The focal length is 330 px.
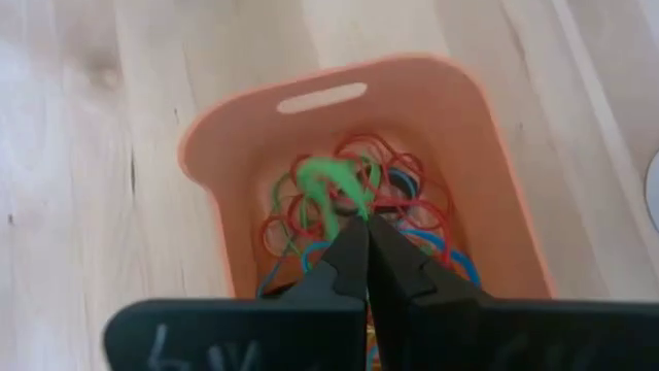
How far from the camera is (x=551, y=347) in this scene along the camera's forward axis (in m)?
0.04

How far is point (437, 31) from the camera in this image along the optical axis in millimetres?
244

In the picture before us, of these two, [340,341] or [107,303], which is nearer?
[340,341]

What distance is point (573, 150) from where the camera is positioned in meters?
0.23

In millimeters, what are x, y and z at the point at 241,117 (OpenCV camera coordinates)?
(-44, -34, 169)

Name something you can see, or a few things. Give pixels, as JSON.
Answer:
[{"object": "rubber bands", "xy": [350, 206]}]

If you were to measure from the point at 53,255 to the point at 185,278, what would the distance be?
9.4cm

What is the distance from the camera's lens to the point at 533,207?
21.9 cm

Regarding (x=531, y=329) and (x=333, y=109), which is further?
(x=333, y=109)

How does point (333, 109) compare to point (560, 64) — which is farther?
point (560, 64)

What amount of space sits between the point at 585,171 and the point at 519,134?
49 millimetres

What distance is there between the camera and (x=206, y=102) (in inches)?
9.45

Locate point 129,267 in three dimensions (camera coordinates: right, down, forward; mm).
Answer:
(-132, 55, 221)

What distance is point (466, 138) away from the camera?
169mm

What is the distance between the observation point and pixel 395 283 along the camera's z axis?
68 millimetres

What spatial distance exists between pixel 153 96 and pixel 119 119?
2.9 cm

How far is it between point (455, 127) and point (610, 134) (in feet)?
0.45

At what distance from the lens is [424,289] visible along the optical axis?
0.210ft
